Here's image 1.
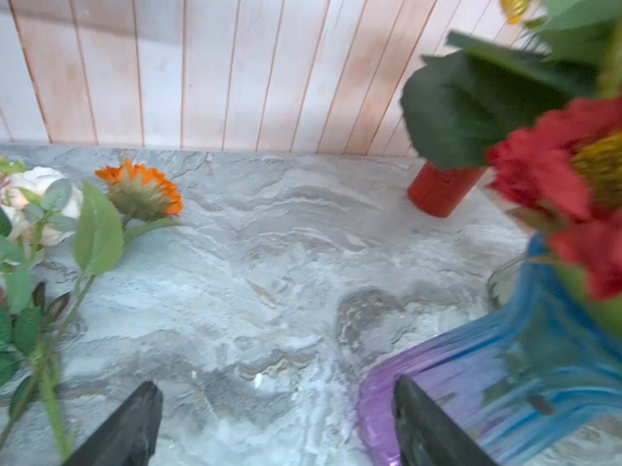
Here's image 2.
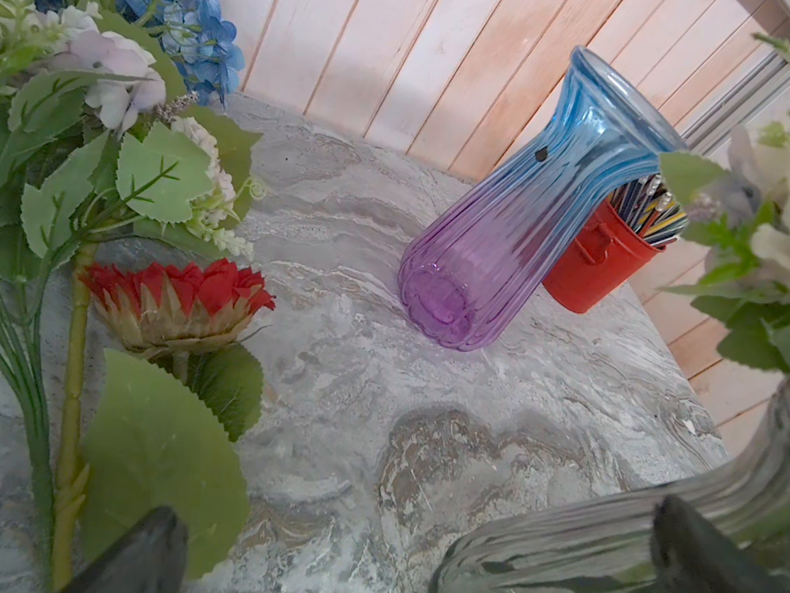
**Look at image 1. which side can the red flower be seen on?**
right

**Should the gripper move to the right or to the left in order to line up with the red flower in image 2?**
left

